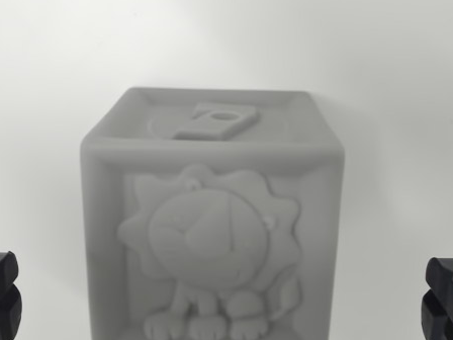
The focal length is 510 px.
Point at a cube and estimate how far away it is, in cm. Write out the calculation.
Pixel: (211, 187)
Opposite edges: (85, 222), (336, 227)
Size in pixels = sqrt((336 - 85)^2 + (227 - 222)^2) = 251 px
Actual size: about 5.4 cm
Depth = focal length * actual size / size in pixels = 510 * 5.4 / 251 = 11.0 cm
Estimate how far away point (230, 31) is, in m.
0.152
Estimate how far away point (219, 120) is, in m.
0.125
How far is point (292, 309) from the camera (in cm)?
11.6
